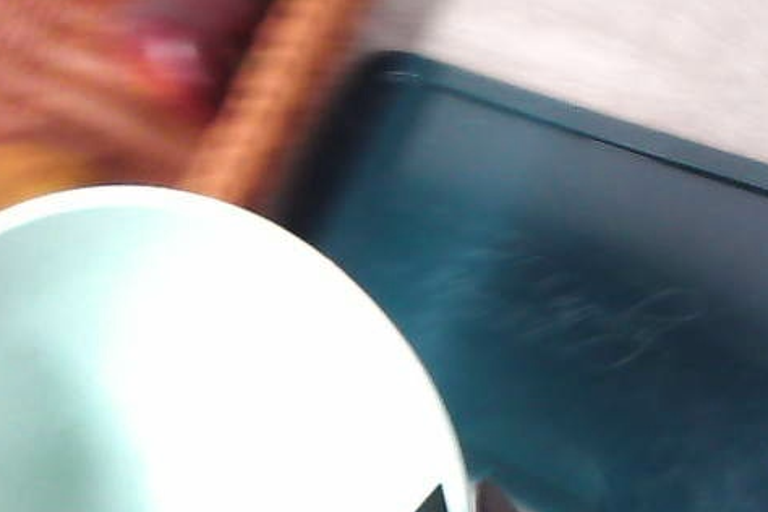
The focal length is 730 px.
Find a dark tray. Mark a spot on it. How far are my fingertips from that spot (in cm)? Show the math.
Where the fingertips would meet: at (467, 506), depth ≈ 12.3 cm
Dark tray: at (692, 345), depth ≈ 28.0 cm
Ahead = object depth - fingertip depth = 28.0 - 12.3 = 15.7 cm
Right of the fingertips ≈ 8.7 cm
Down from the fingertips ≈ -2.4 cm
Total distance = sqrt(ahead^2 + right^2 + down^2) = sqrt(15.7^2 + 8.7^2 + (-2.4)^2) = 18.1 cm
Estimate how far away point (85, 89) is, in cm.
36.0
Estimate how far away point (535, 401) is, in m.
0.289
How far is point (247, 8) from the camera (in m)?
0.292
